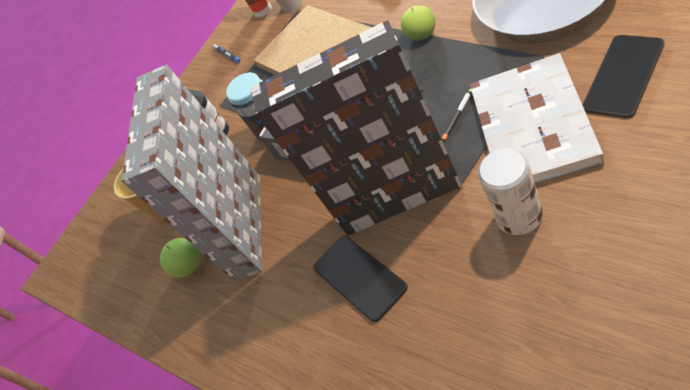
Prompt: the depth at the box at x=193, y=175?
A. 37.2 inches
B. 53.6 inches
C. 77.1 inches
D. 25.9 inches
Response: A

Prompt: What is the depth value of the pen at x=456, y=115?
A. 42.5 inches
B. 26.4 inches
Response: A

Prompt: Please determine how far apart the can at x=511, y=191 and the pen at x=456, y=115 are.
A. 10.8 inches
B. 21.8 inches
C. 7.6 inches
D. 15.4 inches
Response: A

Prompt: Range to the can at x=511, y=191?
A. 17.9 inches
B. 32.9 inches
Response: B

